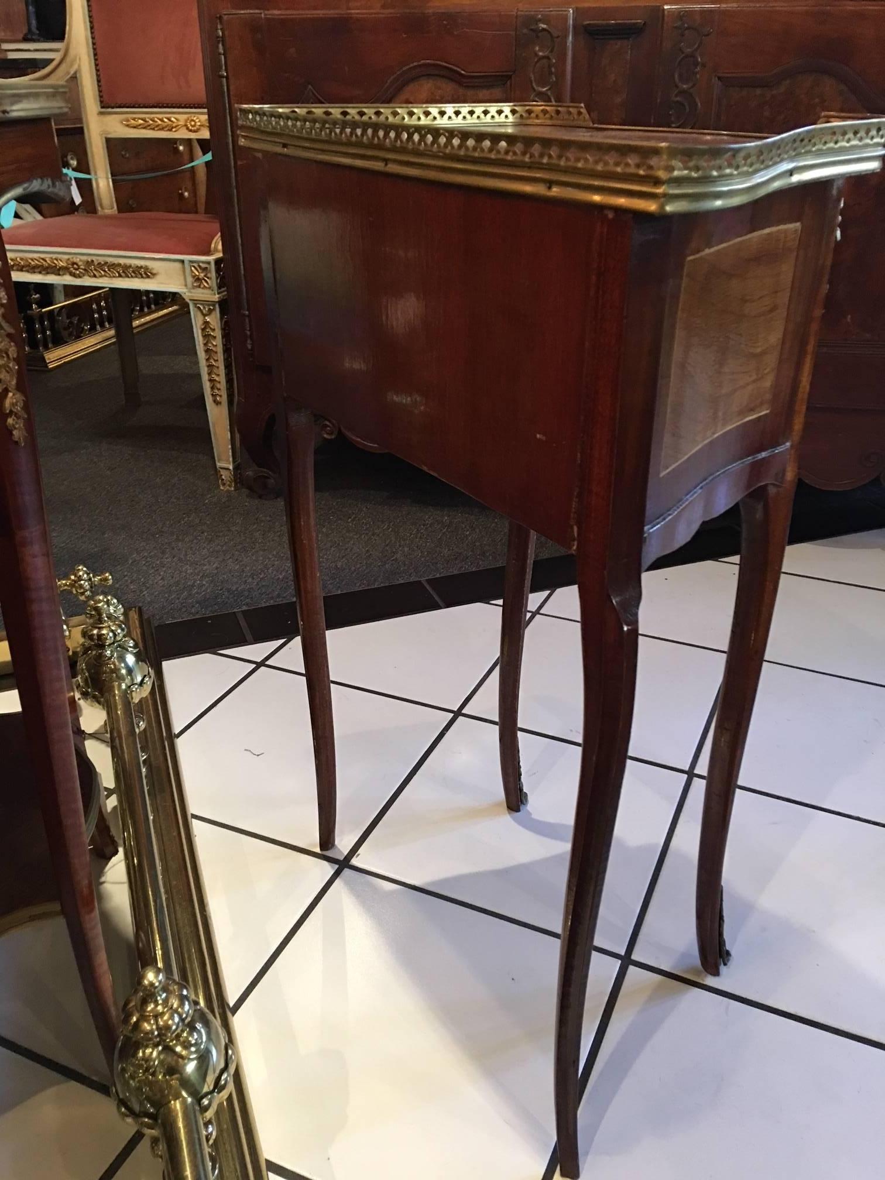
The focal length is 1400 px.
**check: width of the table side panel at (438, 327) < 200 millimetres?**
No

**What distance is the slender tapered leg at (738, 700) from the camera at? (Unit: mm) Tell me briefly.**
Along the camera's viewing axis, the slender tapered leg at (738, 700) is 1208 millimetres out.

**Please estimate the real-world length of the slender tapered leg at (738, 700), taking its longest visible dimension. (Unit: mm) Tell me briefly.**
Measured end to end, the slender tapered leg at (738, 700) is approximately 418 millimetres.

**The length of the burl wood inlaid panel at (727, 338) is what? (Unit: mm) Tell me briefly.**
The length of the burl wood inlaid panel at (727, 338) is about 189 millimetres.

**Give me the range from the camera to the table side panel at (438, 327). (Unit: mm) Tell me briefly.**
The table side panel at (438, 327) sits 1054 millimetres from the camera.

